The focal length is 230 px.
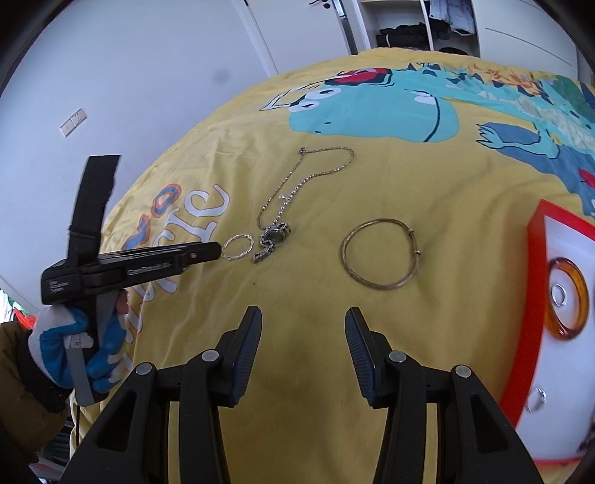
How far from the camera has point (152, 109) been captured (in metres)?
1.025

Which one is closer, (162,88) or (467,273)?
(467,273)

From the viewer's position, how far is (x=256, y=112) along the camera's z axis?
1.631 feet

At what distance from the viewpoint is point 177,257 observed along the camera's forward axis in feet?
0.494

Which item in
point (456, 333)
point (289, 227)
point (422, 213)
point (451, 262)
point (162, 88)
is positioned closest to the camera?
point (456, 333)

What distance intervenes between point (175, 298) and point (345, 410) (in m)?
0.207

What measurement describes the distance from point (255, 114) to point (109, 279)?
0.525m

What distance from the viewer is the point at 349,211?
22.3 centimetres

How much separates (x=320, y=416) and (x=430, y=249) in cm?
15.6

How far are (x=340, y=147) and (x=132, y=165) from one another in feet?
4.578

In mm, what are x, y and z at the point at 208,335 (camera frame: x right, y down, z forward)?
(-89, 77, 192)

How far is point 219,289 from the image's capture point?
0.221 m

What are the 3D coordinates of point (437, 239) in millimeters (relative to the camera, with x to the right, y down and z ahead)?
(116, -12, 174)

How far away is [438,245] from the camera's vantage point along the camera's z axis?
171 millimetres

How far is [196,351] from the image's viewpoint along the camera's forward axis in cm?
18.4

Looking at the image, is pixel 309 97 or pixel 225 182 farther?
pixel 309 97

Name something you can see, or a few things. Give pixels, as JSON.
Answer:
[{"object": "red-rimmed white tray", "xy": [536, 237]}, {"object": "white-and-blue glove", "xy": [53, 352]}, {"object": "small silver ring", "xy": [559, 295]}, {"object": "amber translucent ring-shaped bangle", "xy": [581, 297]}]

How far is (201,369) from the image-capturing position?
0.220ft
